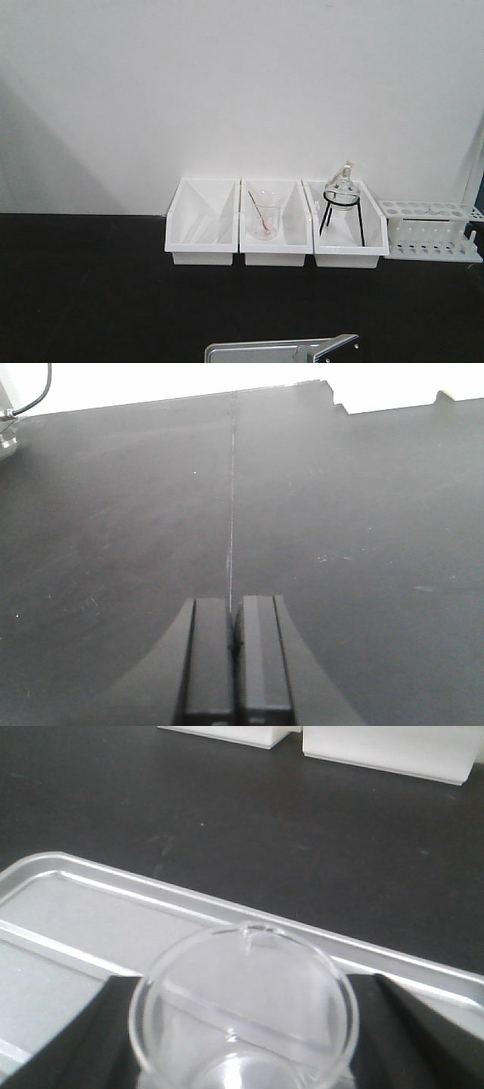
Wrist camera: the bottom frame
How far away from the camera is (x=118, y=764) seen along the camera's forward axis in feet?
1.09

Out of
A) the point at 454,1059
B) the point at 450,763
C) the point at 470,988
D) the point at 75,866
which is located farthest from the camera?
the point at 450,763

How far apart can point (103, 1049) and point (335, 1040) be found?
0.173 ft

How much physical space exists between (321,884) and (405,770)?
139mm

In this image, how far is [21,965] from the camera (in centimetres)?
16.6

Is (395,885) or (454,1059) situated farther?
(395,885)

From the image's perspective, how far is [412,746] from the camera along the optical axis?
0.902 feet

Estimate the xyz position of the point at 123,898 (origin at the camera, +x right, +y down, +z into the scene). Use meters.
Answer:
(-0.058, -0.004, 0.195)

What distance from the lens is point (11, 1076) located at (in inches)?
2.93

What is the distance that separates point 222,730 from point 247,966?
0.28 m

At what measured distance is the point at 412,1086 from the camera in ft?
0.25

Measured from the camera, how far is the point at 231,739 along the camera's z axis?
0.34m

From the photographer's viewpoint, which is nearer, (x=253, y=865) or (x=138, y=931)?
(x=138, y=931)

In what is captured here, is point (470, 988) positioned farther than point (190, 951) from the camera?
Yes

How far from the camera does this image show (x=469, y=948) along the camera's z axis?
0.18m

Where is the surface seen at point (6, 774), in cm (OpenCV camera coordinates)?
(-18.6, -10.6, 31.7)

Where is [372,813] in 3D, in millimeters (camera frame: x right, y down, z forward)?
(91, -66, 277)

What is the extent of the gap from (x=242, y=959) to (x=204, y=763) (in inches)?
9.96

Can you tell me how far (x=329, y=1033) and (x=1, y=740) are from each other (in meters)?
0.41

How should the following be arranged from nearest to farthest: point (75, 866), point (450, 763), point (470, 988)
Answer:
point (470, 988) < point (75, 866) < point (450, 763)

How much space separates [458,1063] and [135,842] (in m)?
0.21

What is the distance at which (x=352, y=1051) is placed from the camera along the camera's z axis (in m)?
0.09

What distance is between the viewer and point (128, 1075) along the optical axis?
85 mm
